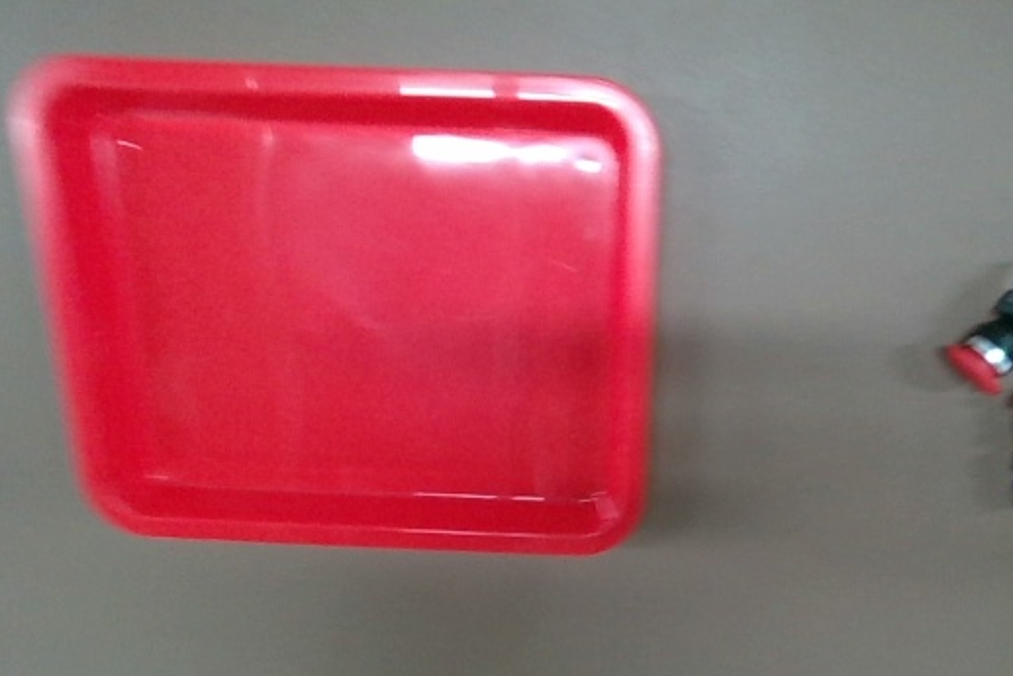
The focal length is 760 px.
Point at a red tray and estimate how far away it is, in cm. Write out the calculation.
Position in the image: (643, 322)
Edge pixels: (46, 293), (653, 319)
Size in pixels = √((653 − 46)² + (319 − 293)²) = 608 px
True size ≈ 33.4 cm
Distance from the camera = focal length × true size / size in pixels = 760 × 33.4 / 608 = 41.8 cm
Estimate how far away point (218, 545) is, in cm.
48.7
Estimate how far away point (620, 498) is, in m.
0.45
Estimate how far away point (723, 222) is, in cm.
42.8
